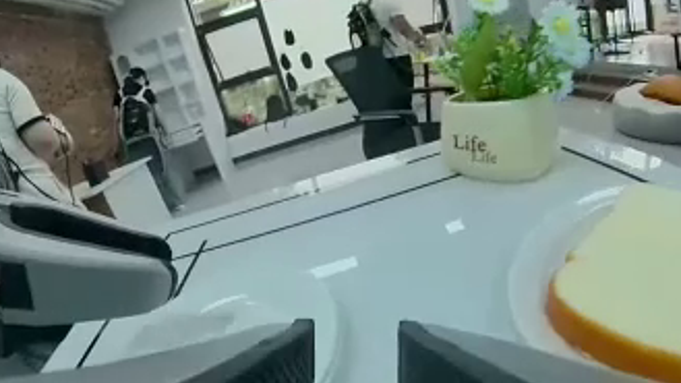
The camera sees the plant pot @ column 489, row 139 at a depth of 27.7 cm.
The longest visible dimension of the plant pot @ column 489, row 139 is 11.6 cm.
